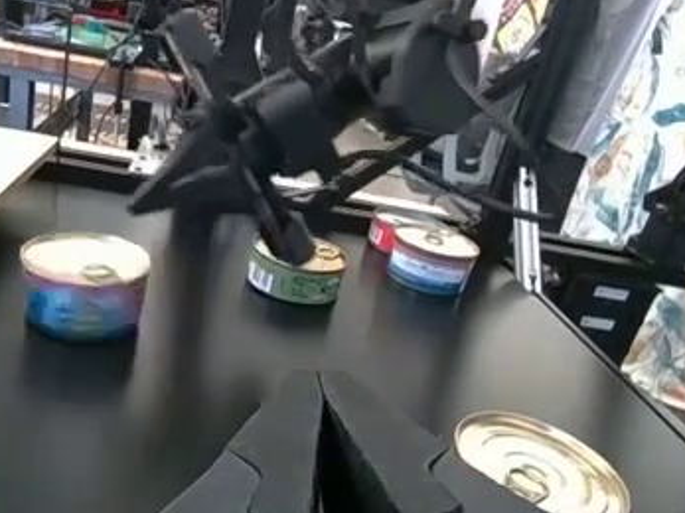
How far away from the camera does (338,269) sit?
1.790 ft

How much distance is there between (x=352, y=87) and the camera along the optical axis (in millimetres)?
397

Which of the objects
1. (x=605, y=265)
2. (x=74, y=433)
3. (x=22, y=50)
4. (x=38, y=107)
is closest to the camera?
(x=74, y=433)

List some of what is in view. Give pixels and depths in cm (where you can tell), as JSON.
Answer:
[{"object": "gold tin", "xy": [537, 466], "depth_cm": 32.4}, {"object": "green-sided tin", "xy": [297, 275]}]

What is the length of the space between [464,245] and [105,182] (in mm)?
393

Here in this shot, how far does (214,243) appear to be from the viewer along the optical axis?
2.009ft

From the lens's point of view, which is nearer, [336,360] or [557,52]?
[336,360]

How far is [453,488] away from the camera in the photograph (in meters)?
0.066

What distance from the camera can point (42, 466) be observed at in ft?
0.951

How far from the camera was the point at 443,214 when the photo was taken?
0.867 meters

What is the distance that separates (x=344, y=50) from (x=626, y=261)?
622 millimetres

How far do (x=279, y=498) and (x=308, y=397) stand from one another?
29 mm

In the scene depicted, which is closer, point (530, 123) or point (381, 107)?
point (381, 107)

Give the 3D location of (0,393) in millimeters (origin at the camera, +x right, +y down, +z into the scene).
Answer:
(-190, 76, 331)

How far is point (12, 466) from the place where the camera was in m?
0.285

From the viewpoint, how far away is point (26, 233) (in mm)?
533

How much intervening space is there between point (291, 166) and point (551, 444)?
0.217 meters

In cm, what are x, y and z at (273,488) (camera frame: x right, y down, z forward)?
(-0.7, 2.4, 6.4)
